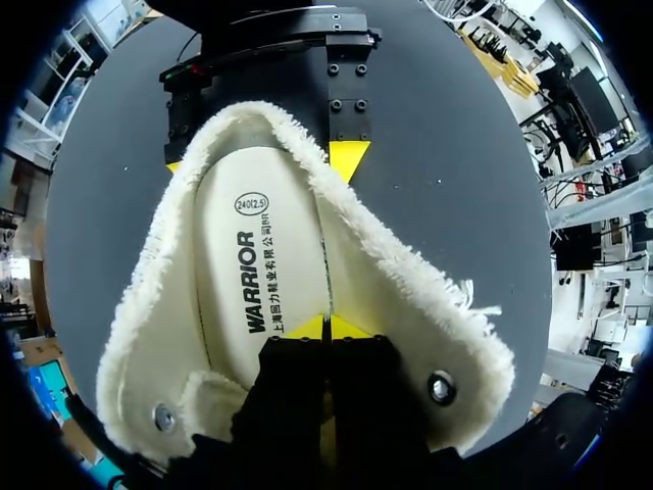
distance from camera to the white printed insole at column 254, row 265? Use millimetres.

about 101 mm

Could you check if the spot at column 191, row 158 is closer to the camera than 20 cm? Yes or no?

yes

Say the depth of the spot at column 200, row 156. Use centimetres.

about 8.1 cm

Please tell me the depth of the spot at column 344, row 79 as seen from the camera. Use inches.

about 3.4 in

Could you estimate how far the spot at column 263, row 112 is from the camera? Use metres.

about 0.085 m

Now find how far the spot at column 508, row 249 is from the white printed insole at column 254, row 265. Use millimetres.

about 196 mm

